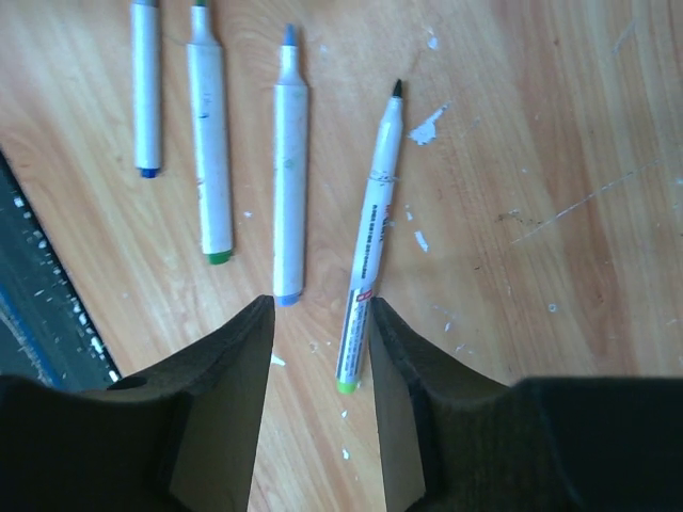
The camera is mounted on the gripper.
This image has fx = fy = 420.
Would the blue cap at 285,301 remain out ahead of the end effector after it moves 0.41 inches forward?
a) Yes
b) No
a) Yes
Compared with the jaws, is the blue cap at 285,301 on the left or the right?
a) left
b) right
a) left
